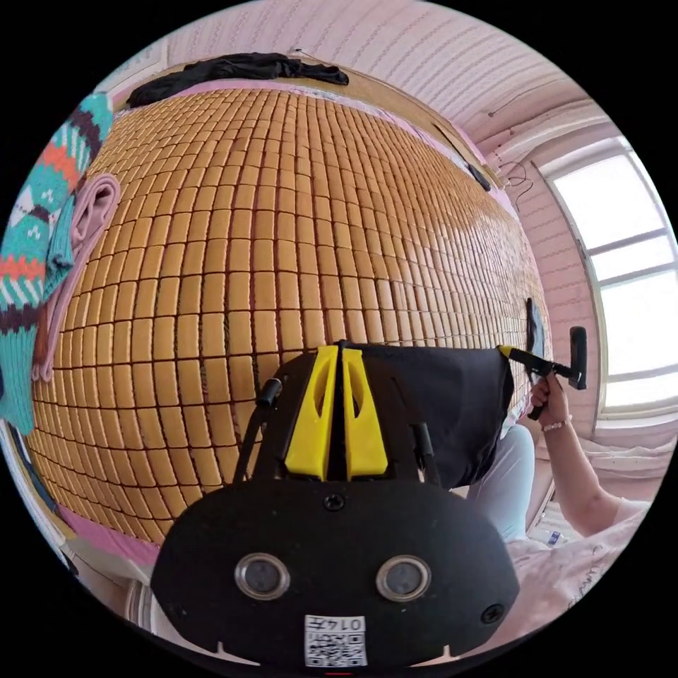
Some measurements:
pixel [441, 275] depth estimate: 36.2 cm.
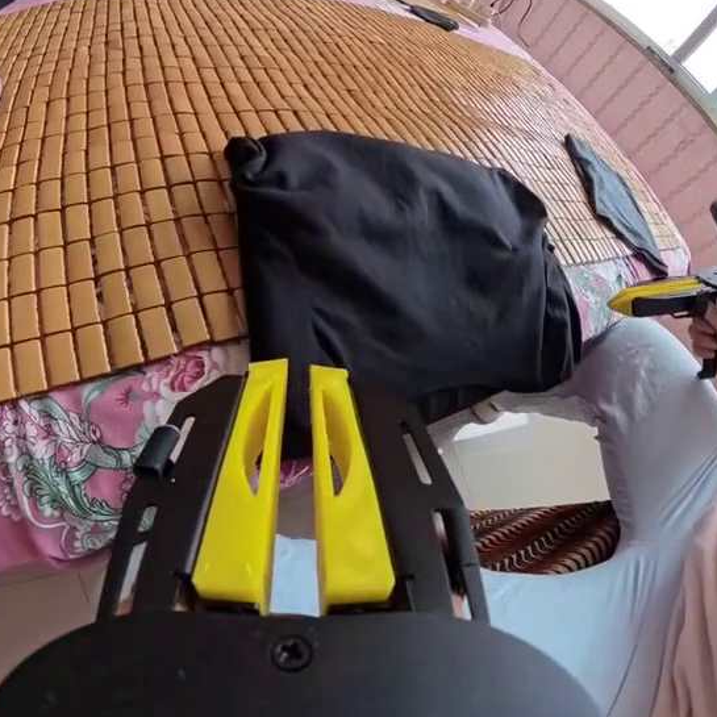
pixel [241, 266] depth estimate: 32.7 cm.
